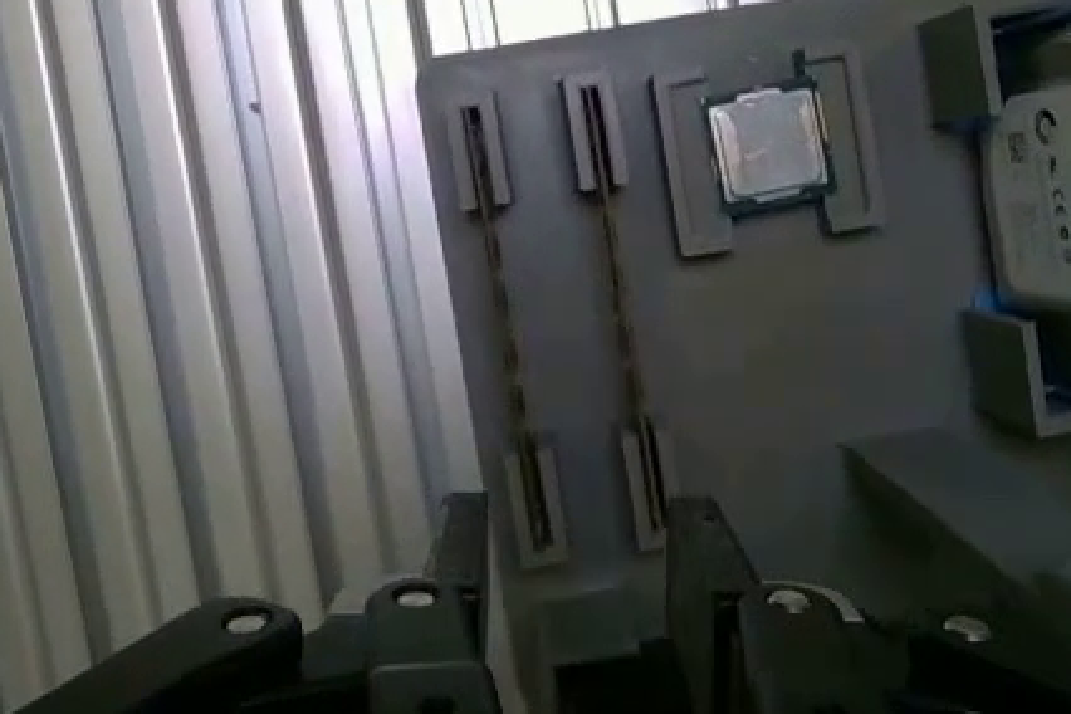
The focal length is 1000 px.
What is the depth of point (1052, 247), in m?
0.277
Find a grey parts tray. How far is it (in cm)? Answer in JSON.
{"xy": [795, 333], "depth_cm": 31.7}
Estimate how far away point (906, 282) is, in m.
0.317
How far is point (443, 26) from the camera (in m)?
0.320
